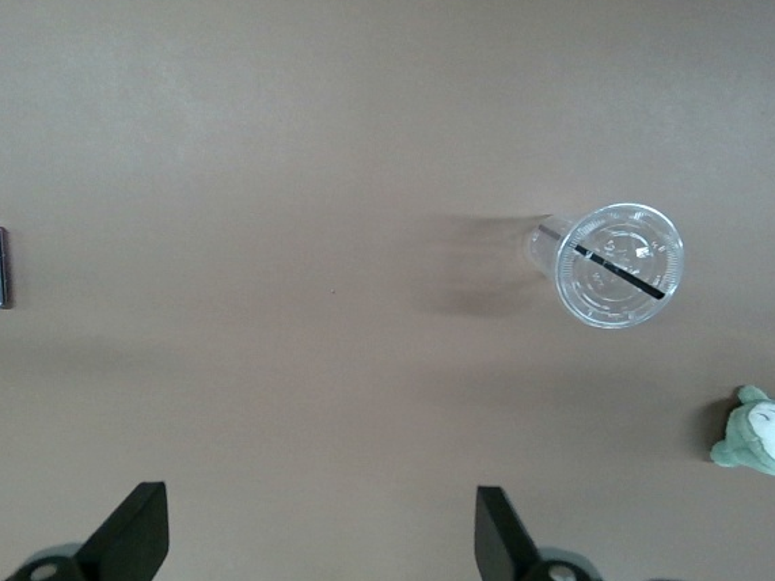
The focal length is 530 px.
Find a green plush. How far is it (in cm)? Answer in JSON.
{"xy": [758, 441], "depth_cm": 52.5}
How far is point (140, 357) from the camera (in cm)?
57.7
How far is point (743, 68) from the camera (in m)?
0.495
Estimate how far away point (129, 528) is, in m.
0.125
